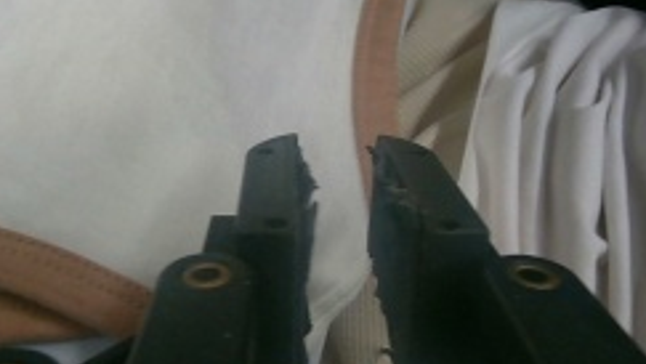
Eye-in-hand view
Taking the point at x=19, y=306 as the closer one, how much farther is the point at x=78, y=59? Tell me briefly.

Just about 3.2cm.

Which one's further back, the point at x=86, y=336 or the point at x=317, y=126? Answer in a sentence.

The point at x=317, y=126 is more distant.

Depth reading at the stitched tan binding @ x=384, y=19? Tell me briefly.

Approximately 17.8cm.

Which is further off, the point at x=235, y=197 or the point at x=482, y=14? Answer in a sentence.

That would be the point at x=482, y=14.

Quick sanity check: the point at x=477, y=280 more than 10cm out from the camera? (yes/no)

No.

